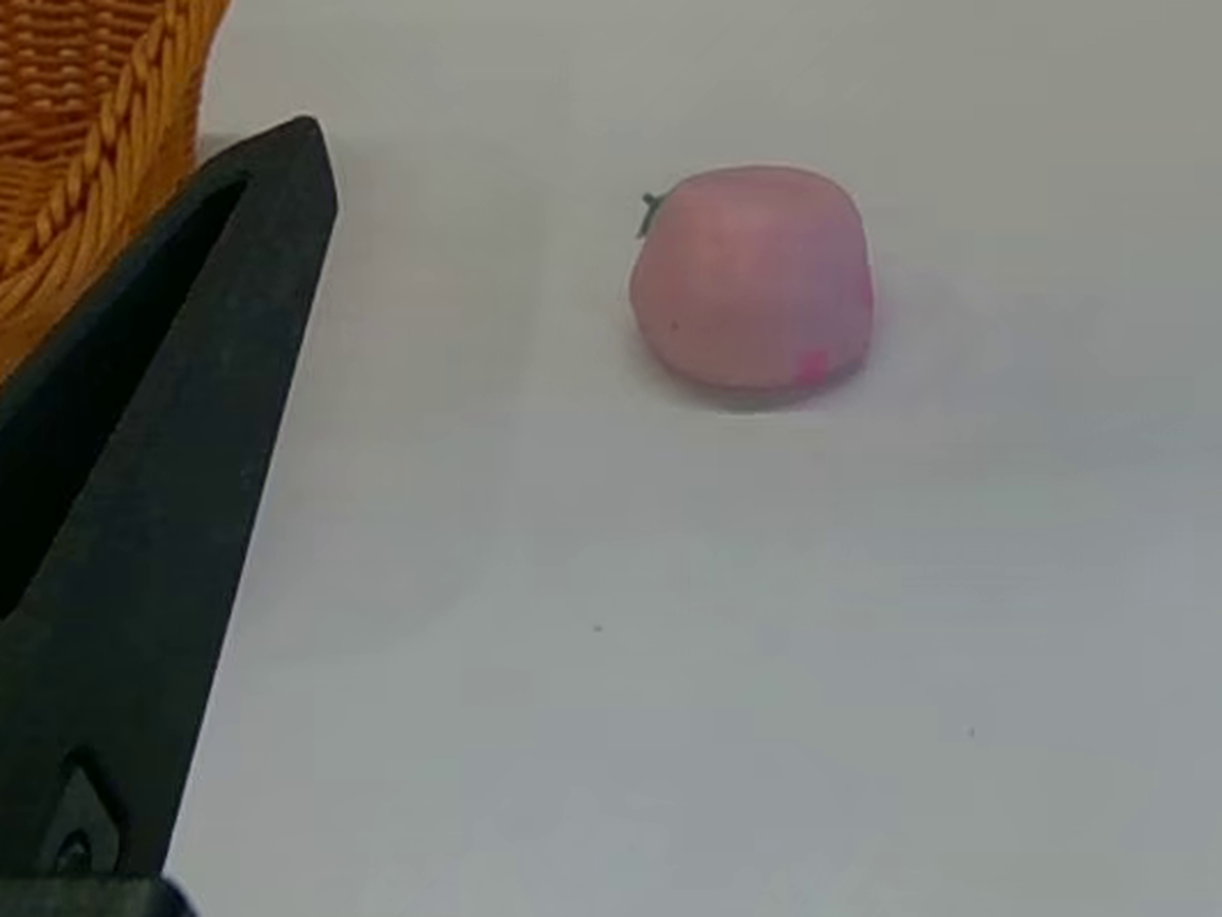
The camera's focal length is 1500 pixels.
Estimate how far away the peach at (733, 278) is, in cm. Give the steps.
Real size ≈ 6.3 cm
Edges: (631, 278), (870, 278)
Size in the image = 870 - 631 = 239 px
Depth = focal length × real size / size in the image = 1500 × 6.3 / 239 = 39.5 cm
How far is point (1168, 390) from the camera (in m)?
0.395
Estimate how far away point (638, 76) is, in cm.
50.5
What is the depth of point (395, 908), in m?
0.295
